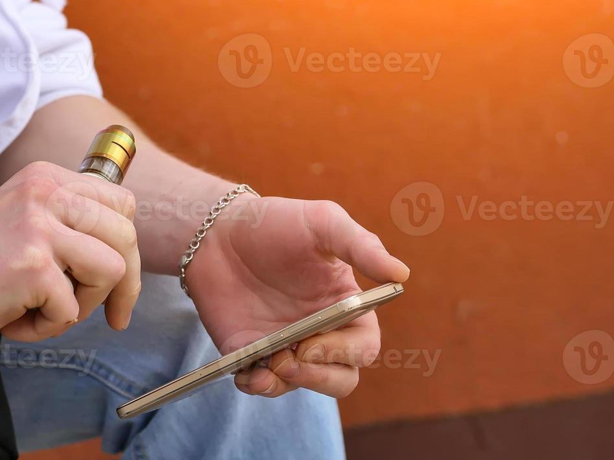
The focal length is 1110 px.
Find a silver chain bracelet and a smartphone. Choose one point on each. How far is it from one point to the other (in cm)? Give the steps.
Silver chain bracelet: at (206, 227), depth ≈ 59.3 cm
Smartphone: at (263, 348), depth ≈ 49.5 cm
Difference in the image plane ≈ 6.3 cm
Depth difference = 59.3 - 49.5 = 9.8 cm
Distance = √(difference in the image plane² + depth difference²) = √(6.3² + 9.8²) = 11.7 cm
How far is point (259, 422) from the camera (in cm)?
58.2
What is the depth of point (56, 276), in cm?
46.1
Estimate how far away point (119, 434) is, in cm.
62.5
